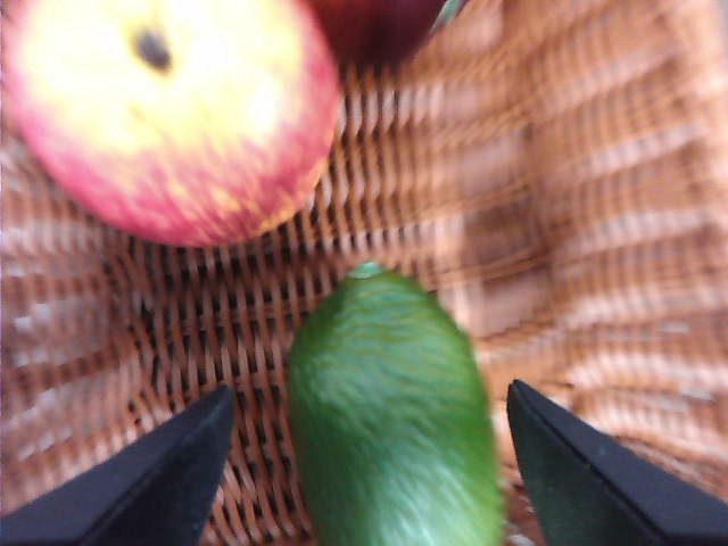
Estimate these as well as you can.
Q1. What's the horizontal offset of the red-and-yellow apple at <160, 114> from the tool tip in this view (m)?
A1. left: 0.043 m

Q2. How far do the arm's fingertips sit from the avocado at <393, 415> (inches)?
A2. about 0.3 in

